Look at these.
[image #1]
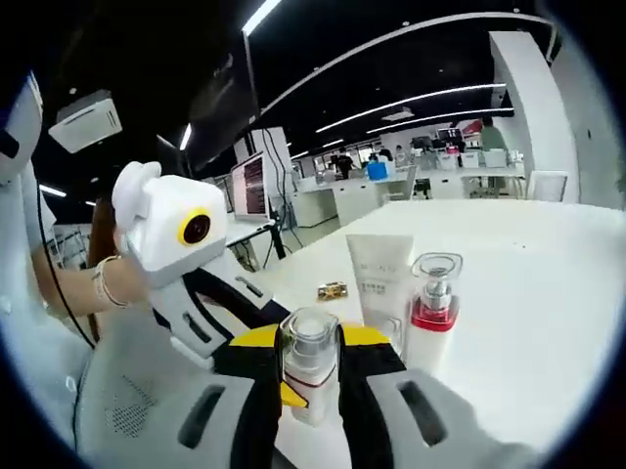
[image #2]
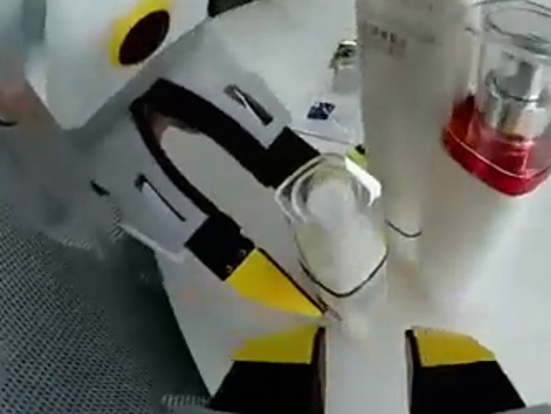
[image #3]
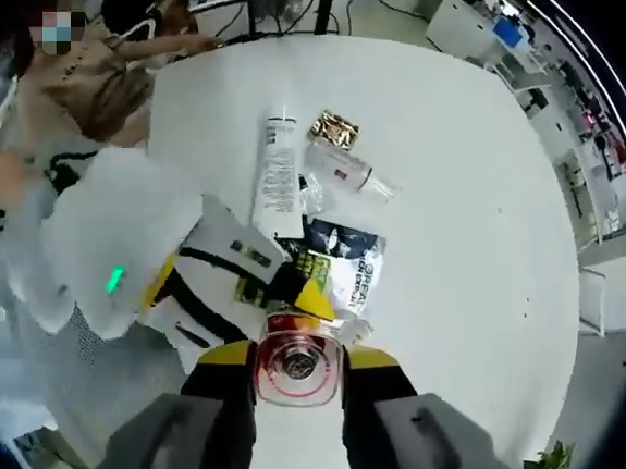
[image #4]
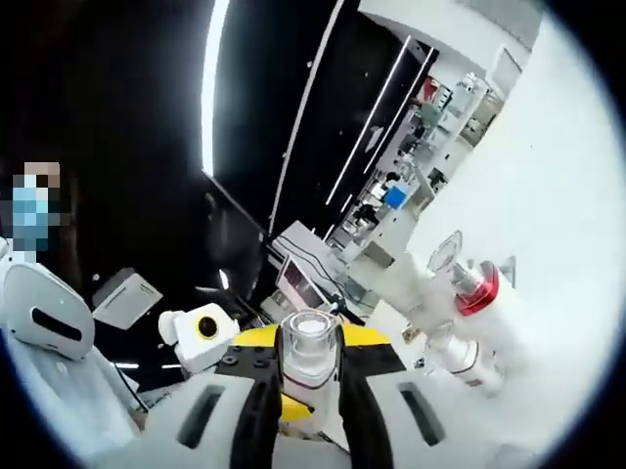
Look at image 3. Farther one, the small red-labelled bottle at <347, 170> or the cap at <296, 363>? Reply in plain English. Of the pair the small red-labelled bottle at <347, 170> and the cap at <296, 363>, the one farther out is the small red-labelled bottle.
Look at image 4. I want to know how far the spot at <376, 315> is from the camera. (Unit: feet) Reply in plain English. The camera is separated from the spot at <376, 315> by 2ft.
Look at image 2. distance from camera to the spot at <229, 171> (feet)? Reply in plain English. From where the picture was taken, the spot at <229, 171> is about 1ft away.
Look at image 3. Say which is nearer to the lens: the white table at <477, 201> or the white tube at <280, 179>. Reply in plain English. Comparing the white table at <477, 201> with the white tube at <280, 179>, the nearer to the camera is the white tube.
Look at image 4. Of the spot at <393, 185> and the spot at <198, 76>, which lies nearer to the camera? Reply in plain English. Out of the spot at <393, 185> and the spot at <198, 76>, closest to the camera is the spot at <198, 76>.
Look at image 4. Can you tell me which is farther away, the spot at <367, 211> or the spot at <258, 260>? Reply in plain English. Of the two, the spot at <367, 211> and the spot at <258, 260>, the farther is the spot at <367, 211>.
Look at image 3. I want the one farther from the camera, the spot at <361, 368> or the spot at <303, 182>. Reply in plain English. Of the spot at <361, 368> and the spot at <303, 182>, the one sitting further away is the spot at <303, 182>.
